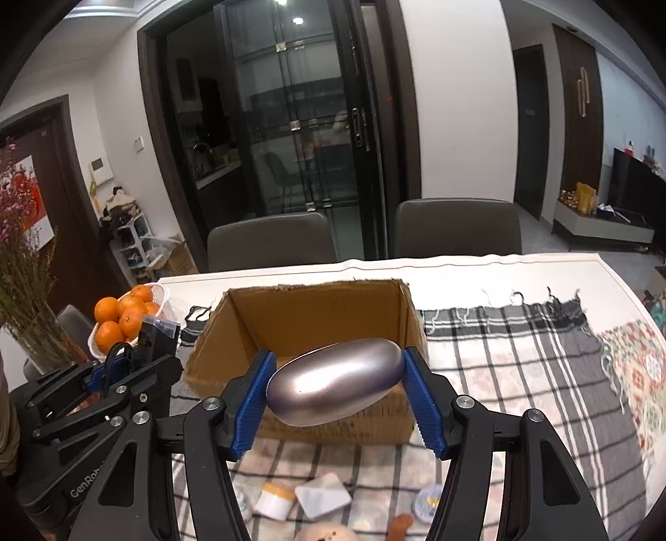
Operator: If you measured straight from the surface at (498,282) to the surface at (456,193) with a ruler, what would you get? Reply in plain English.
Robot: Approximately 96.2 cm.
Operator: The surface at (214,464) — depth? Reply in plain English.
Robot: Maybe 4.7 cm.
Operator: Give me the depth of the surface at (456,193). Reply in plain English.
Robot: Somewhere near 124.1 cm.
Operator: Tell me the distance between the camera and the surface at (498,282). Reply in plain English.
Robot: Roughly 48.1 cm from the viewpoint.
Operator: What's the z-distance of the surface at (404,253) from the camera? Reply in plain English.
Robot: Roughly 63.2 cm from the viewpoint.
